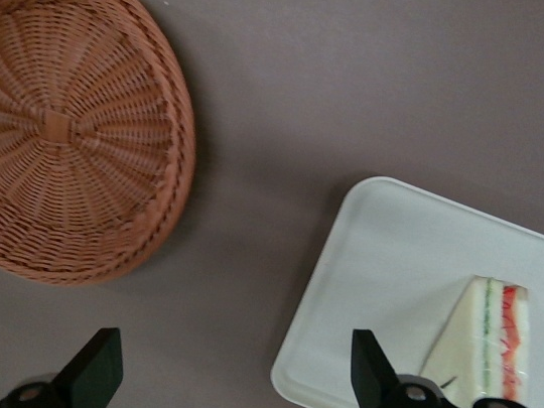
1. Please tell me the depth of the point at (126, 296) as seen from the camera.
around 43.0 cm
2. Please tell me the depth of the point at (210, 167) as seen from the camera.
around 37.6 cm
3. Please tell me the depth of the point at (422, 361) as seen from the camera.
around 39.9 cm
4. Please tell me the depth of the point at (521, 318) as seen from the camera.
around 34.5 cm
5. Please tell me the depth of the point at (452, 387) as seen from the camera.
around 35.2 cm
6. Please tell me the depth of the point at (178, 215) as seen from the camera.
around 33.5 cm
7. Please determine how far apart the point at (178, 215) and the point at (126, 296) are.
around 15.6 cm
